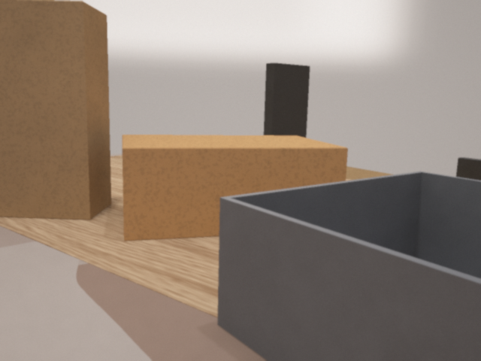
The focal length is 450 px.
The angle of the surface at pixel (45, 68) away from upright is 0°.
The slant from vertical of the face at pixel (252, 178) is 0°.
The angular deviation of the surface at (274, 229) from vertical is 0°.
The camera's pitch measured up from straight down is 80°.
